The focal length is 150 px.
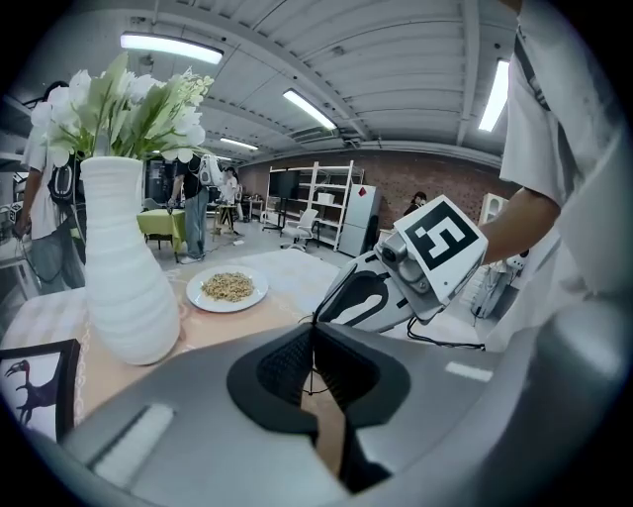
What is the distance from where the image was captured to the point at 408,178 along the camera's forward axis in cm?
269.3

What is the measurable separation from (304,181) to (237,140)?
2626 mm

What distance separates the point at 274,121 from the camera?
2.915 m

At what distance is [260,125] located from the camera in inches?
113.34

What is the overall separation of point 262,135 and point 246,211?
2.723 metres

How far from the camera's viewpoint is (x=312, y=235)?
116.71 inches

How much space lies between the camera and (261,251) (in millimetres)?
2665

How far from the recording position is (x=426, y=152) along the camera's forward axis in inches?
91.69

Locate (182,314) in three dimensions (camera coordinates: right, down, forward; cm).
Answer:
(-19.6, 9.9, 17.4)

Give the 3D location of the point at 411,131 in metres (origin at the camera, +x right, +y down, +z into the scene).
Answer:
(2.086, -2.459, 2.231)

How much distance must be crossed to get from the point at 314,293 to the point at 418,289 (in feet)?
0.691

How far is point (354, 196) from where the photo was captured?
9.676ft

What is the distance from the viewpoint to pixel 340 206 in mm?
3185

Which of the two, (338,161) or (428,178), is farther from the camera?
(338,161)

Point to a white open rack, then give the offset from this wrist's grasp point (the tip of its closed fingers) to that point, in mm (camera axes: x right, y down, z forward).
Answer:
[318, 203], offset (182, -1178, 3389)

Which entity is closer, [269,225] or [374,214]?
[374,214]

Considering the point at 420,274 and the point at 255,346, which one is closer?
the point at 255,346

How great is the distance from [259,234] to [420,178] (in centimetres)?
395.4
